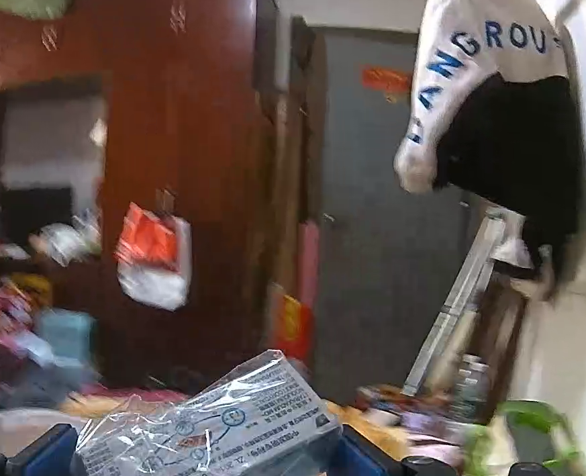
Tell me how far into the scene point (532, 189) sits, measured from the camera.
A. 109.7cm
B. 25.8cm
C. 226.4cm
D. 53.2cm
A.
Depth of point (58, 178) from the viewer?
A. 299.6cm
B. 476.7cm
A.
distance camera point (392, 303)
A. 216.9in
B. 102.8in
B.
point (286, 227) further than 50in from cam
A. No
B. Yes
B.
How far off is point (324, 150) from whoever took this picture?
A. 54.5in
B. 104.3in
B.
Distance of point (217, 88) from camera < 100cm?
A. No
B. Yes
A.
